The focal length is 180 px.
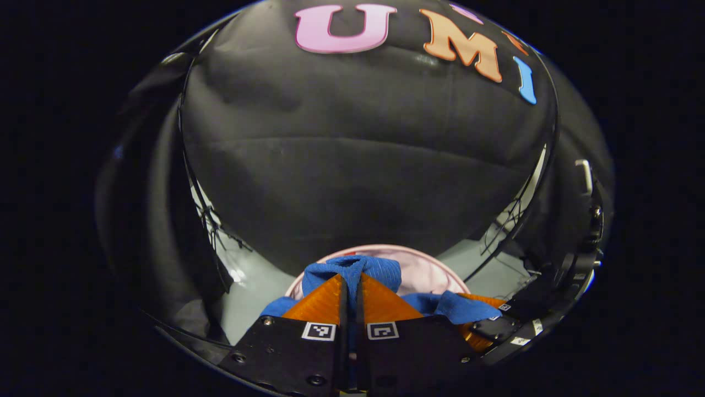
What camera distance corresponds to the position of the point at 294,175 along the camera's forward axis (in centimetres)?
49.6

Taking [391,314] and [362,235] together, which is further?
[362,235]

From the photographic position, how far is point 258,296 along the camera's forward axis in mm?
661

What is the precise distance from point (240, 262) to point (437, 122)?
3.673 feet

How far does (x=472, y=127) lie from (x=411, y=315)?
1.925ft

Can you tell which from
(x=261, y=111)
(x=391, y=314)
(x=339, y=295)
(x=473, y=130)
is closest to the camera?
(x=391, y=314)

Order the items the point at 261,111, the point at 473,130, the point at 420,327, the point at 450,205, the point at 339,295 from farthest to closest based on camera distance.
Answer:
1. the point at 450,205
2. the point at 473,130
3. the point at 261,111
4. the point at 339,295
5. the point at 420,327

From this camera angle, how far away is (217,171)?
433 mm

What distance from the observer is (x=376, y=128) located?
440mm

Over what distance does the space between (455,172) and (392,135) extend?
0.853 feet

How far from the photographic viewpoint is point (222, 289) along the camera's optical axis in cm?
55.5

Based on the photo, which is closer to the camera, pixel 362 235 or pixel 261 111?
pixel 261 111

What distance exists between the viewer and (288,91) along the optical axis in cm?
34.2

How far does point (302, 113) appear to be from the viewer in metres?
0.389

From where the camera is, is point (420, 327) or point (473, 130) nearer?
point (420, 327)

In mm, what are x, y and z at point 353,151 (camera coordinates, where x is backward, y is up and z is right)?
(-472, 158, 6)

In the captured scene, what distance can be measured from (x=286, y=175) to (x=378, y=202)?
321 mm

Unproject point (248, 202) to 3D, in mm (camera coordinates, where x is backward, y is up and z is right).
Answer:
(-533, -3, -352)

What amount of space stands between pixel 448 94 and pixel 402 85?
5.61 inches

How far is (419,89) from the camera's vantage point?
14.25 inches

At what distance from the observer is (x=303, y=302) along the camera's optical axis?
0.328 ft

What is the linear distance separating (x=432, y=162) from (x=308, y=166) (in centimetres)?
38.0

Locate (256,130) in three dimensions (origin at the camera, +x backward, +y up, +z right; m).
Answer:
(-0.392, 0.218, -0.256)
